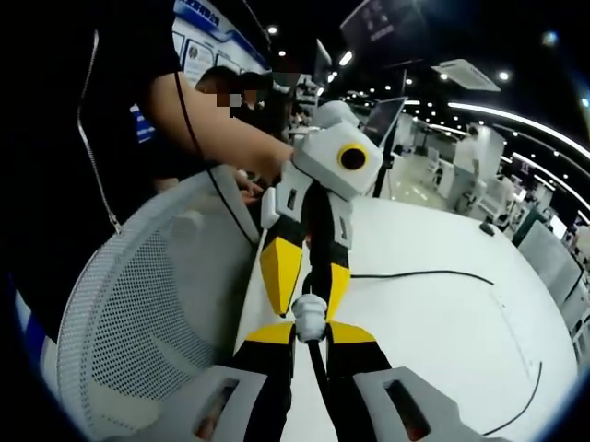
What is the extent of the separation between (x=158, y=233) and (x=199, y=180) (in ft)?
0.379

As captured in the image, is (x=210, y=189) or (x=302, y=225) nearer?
(x=302, y=225)

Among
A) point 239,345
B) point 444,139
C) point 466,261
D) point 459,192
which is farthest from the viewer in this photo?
point 444,139

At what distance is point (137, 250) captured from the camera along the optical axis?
167 mm

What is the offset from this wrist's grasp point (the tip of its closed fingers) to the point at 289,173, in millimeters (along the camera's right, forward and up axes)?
(-15, 48, 111)

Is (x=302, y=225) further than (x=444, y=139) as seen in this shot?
No

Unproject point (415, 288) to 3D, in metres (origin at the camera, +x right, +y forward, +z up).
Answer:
(0.223, 0.324, -0.120)

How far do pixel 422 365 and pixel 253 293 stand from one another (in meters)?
0.286

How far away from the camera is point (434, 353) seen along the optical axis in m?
0.204

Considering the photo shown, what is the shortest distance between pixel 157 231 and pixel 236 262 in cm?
15.2

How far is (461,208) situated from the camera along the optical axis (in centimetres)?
284.5

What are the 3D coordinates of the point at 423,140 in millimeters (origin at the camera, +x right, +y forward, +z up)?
(3725, 4694, 2674)

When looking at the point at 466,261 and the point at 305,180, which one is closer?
the point at 305,180

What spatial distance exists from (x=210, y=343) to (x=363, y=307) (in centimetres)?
23.4

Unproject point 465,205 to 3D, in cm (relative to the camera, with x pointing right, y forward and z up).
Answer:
(314.0, 276.9, 42.2)

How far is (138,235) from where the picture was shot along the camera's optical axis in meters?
0.172

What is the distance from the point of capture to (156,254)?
0.189 m

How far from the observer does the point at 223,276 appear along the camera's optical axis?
0.281m

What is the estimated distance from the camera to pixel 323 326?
10.6cm

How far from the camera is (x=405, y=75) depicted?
53.9cm

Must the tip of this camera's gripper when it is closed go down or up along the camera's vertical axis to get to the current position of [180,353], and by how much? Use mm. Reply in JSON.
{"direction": "down", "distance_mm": 84}

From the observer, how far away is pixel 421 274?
358 mm

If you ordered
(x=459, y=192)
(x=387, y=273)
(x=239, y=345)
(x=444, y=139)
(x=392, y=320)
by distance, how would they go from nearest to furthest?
1. (x=239, y=345)
2. (x=392, y=320)
3. (x=387, y=273)
4. (x=459, y=192)
5. (x=444, y=139)

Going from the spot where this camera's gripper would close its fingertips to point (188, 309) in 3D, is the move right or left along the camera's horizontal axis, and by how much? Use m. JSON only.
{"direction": "left", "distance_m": 0.147}

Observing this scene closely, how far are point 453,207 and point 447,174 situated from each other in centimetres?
76.4

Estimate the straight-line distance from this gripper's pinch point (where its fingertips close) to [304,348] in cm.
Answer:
13.3

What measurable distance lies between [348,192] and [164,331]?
0.856 feet
